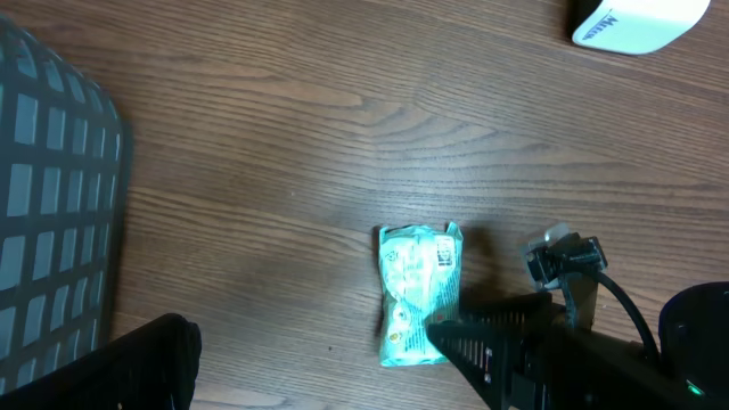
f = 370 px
Suppose a robot must pull the grey slatted basket at <64, 131>, not push it, so it lines up with the image centre. Which side of the grey slatted basket at <64, 131> should the gripper hold, left or right? Return JSON. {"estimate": "right"}
From the camera's view, which side of the gripper, left or right, is the same side the pale green packet at <422, 251> is on? Return JSON. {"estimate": "right"}
